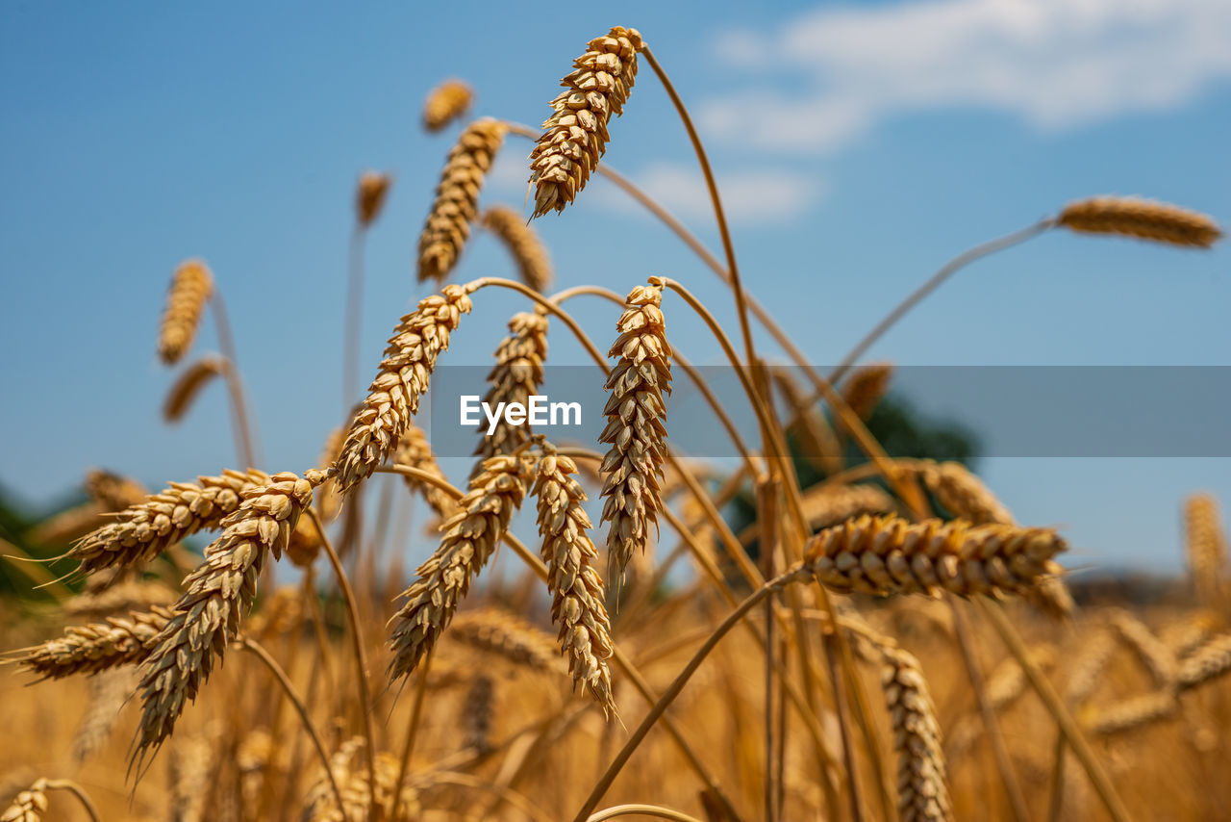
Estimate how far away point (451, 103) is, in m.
1.830
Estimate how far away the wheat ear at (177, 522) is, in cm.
51.1
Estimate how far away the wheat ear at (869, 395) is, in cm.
181.0
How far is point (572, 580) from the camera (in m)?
0.460
